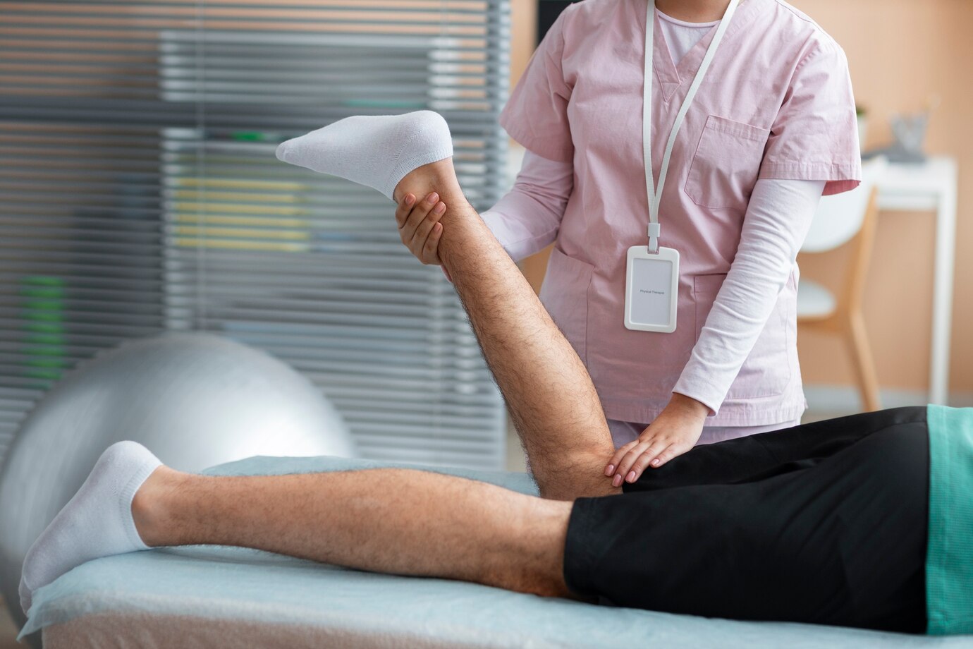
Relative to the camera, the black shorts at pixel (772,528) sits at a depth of 1.61 m.
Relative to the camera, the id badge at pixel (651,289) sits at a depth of 1.91 m.
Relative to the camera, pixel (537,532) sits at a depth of 1.65 m.
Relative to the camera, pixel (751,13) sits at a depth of 1.89 m.
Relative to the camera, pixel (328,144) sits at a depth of 1.91 m.
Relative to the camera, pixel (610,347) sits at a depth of 1.95 m.
